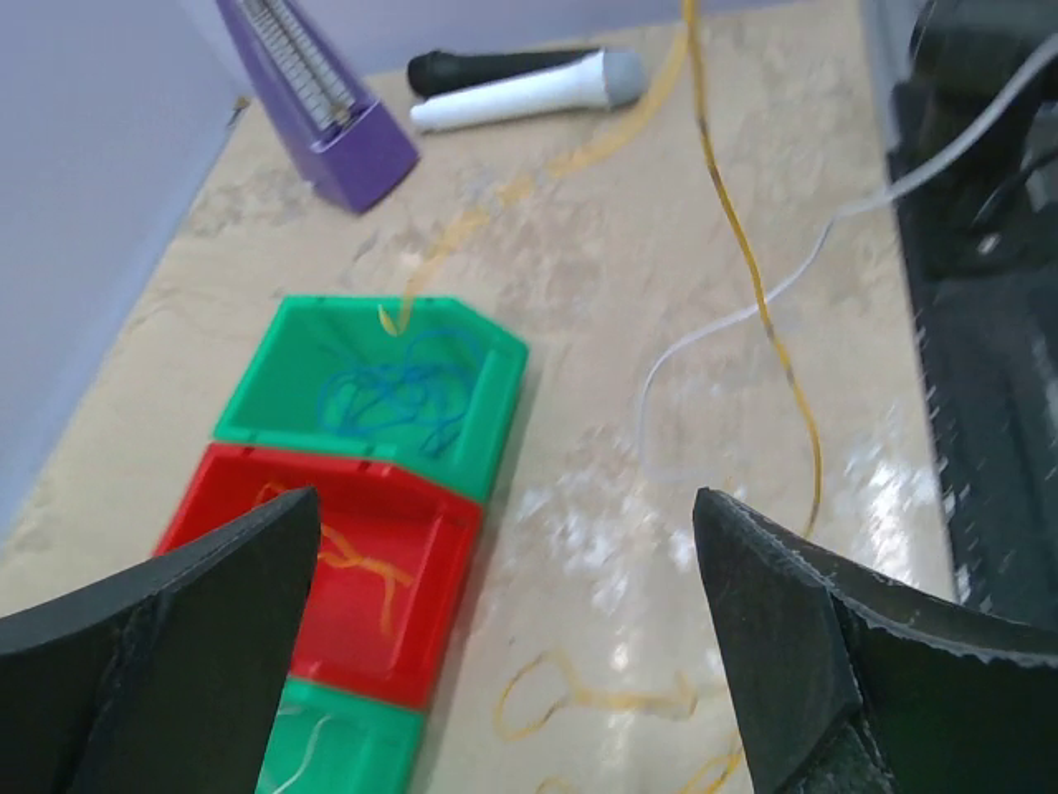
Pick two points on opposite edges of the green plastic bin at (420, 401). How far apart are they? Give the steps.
Physical size ≈ 18.4 cm
Opposite edges: (258, 350), (512, 411)
Apparent size = sqrt((512 - 258)^2 + (411 - 350)^2) = 261 px
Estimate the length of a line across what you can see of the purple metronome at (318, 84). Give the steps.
Physical size ≈ 8.5 cm
Opposite edges: (272, 120), (345, 65)
Apparent size = sqrt((345 - 272)^2 + (120 - 65)^2) = 91 px
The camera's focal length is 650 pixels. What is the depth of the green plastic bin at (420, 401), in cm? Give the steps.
Depth = focal length * physical size / apparent size = 650 * 18.4 / 261 = 45.8 cm
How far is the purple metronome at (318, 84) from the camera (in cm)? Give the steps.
Depth = focal length * physical size / apparent size = 650 * 8.5 / 91 = 60.7 cm
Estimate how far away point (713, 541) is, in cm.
13.4
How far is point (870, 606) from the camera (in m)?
0.083
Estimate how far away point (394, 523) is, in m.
0.436
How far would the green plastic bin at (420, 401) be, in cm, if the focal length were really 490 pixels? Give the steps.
Depth = focal length * physical size / apparent size = 490 * 18.4 / 261 = 34.5 cm
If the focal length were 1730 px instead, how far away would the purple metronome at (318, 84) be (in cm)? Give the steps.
Depth = focal length * physical size / apparent size = 1730 * 8.5 / 91 = 161.6 cm
